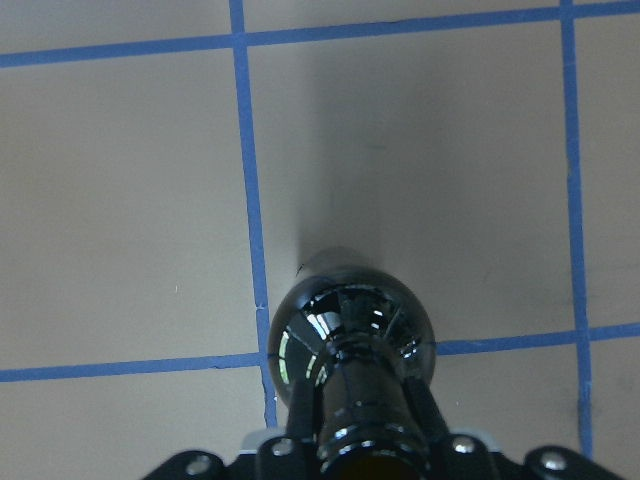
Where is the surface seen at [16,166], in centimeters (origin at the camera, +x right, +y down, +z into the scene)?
(-23.2, -5.5, 34.6)

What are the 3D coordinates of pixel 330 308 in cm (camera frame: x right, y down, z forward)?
(0.2, 2.7, 17.9)

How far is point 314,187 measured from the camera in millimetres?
347

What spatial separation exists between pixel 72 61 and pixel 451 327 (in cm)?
34.6

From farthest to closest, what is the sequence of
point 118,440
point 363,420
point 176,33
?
1. point 118,440
2. point 176,33
3. point 363,420

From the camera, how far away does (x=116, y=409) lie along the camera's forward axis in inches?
14.16

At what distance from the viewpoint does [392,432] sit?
0.109 metres

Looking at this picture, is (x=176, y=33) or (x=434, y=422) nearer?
(x=434, y=422)

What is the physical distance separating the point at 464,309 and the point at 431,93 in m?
0.164

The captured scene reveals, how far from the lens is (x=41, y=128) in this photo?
1.130 feet

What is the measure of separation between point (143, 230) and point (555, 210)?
0.310 metres

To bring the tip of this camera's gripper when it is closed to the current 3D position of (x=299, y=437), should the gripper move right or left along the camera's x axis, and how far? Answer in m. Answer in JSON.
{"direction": "left", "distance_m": 0.018}

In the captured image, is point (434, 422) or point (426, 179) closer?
point (434, 422)

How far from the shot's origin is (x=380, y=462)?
0.103 metres

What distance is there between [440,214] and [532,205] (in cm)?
6.9

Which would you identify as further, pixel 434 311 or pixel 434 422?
pixel 434 311

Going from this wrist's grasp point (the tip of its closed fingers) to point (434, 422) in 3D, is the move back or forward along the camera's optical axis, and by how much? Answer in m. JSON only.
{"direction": "back", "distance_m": 0.033}

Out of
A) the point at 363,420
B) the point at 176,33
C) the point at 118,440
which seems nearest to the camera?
the point at 363,420

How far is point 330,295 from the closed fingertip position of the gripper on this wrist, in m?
0.044

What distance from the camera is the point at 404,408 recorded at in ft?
0.413

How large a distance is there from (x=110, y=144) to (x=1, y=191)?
0.091 meters

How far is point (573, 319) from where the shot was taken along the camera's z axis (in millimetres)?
352

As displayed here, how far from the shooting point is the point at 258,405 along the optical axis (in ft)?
1.177

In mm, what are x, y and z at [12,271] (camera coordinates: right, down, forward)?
(-238, 25, 352)

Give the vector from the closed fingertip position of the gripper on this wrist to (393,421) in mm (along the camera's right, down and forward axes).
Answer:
(5, -14, -47)

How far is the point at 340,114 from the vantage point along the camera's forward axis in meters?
0.342

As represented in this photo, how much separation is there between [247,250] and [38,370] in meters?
0.188
